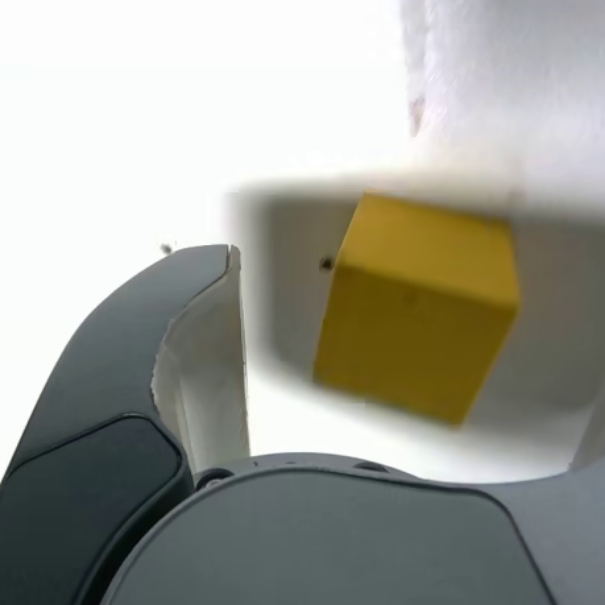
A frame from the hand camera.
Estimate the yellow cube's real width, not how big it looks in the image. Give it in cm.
roughly 4.0 cm
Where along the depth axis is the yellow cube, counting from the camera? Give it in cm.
roughly 11.4 cm
